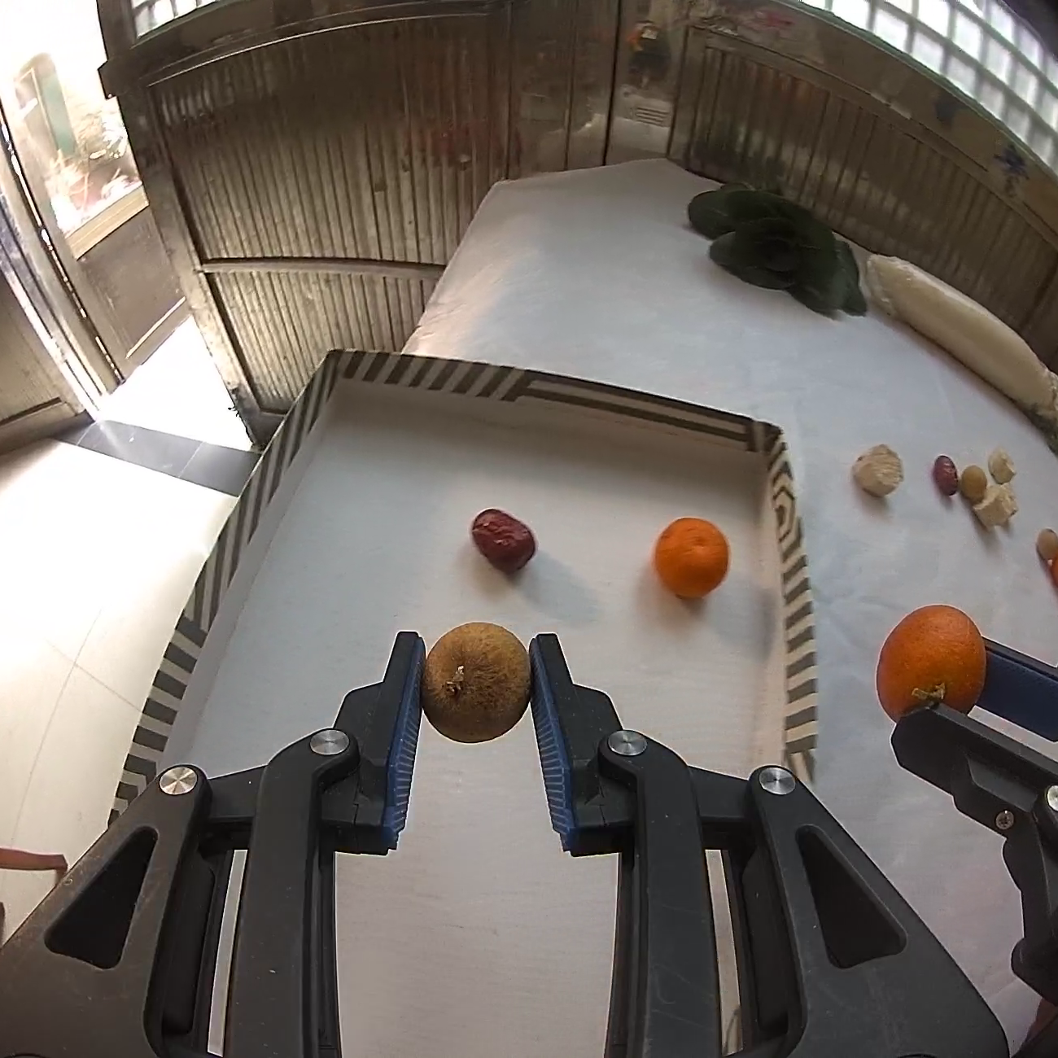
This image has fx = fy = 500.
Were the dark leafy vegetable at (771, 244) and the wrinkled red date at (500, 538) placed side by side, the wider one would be the dark leafy vegetable.
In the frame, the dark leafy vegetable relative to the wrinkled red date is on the right.
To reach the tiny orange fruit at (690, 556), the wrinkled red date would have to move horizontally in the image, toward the right.
